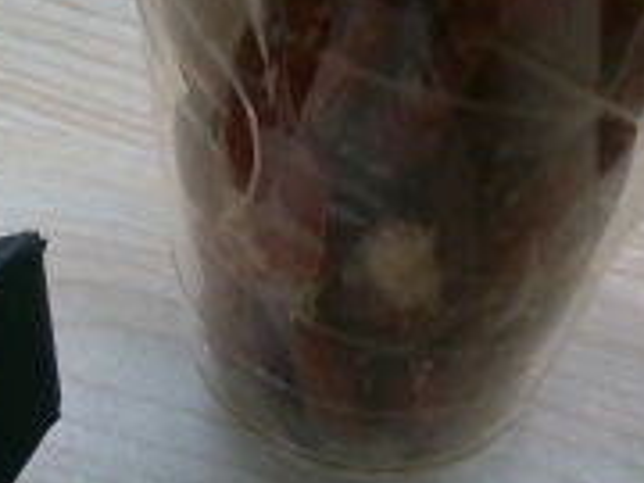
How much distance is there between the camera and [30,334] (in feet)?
0.28

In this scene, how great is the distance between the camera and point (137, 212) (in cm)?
14.9

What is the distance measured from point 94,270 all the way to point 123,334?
0.58 inches

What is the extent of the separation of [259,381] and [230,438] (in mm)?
16

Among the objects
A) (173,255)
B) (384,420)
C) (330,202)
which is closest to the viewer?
(330,202)

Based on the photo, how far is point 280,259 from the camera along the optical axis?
0.290ft

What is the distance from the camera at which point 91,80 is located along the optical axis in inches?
6.71

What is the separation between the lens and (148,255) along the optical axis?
0.14m

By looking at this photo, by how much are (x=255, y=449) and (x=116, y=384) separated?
25 mm

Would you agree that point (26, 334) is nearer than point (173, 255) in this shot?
Yes

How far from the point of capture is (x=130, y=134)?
161 mm

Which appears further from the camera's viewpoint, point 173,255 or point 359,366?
point 173,255

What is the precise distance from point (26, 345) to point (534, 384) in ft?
0.26

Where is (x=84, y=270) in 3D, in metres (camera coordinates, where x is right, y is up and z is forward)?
(-0.042, -0.005, 0.141)

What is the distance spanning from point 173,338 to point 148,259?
0.02 meters

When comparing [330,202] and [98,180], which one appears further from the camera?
[98,180]

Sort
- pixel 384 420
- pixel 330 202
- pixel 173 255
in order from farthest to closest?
pixel 173 255 > pixel 384 420 > pixel 330 202

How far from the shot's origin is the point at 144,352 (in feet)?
0.43

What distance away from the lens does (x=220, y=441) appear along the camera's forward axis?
12.3cm

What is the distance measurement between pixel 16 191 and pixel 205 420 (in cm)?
6.1

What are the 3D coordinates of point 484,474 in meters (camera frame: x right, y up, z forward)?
(0.025, -0.036, 0.121)

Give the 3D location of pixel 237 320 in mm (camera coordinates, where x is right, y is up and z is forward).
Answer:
(-11, -10, 103)

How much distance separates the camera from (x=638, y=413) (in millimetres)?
129
